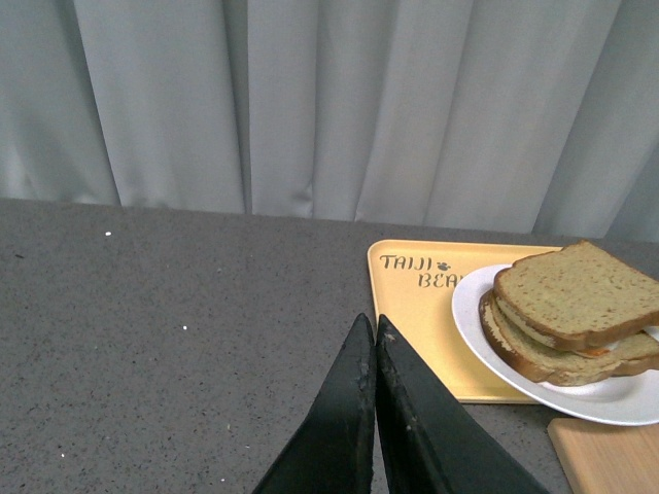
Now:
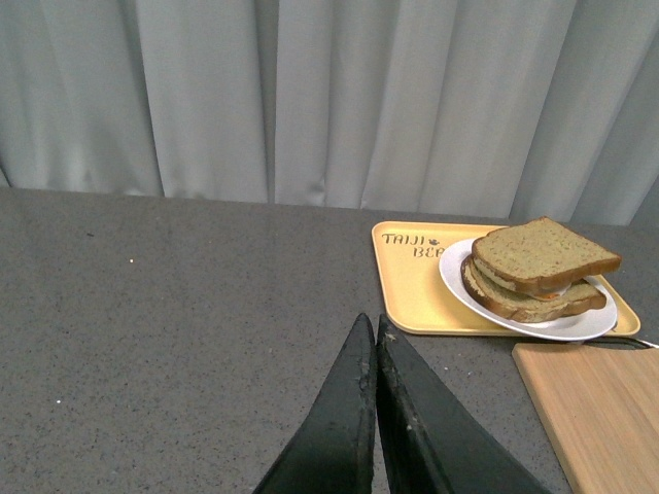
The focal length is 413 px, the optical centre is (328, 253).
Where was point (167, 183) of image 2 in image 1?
[123, 190]
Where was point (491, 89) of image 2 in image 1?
[519, 77]
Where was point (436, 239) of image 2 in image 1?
[446, 262]
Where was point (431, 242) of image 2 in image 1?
[441, 266]
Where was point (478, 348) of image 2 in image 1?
[502, 421]
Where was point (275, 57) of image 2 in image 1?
[246, 35]
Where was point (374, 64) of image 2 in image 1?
[371, 45]
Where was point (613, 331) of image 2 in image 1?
out of view
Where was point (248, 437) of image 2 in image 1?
out of view
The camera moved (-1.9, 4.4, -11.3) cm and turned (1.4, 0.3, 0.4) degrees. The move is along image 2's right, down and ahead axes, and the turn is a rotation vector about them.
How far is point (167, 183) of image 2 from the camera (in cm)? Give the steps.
In image 1: (123, 190)
Lens distortion: small
Without the rotation = (123, 190) rotated by (-1.4, -0.3, -0.4) degrees = (121, 202)
Disparity in x = 121 - 167 = -46 px
Pixels from centre = 121 - 328 = -207 px
Depth = (focal length * move right - pixels from centre * move ahead) / disparity = (413 * (-1.9) - (-207) * (-11.3)) / (-46) = (-784.7 - 2339.1) / (-46) = -3123.8 / (-46) = 67.9 cm
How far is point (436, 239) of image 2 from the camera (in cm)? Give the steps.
In image 1: (446, 262)
Lens distortion: small
Without the rotation = (446, 262) rotated by (-1.4, -0.3, -0.4) degrees = (444, 271)
Disparity in y = 271 - 239 = 32 px
Pixels from centre = 271 - 253 = 18 px
Depth = (focal length * move down - pixels from centre * move ahead) / disparity = (413 * 4.4 - 18 * (-11.3)) / 32 = (1817.2 - (-203.4)) / 32 = 2020.6 / 32 = 63.1 cm
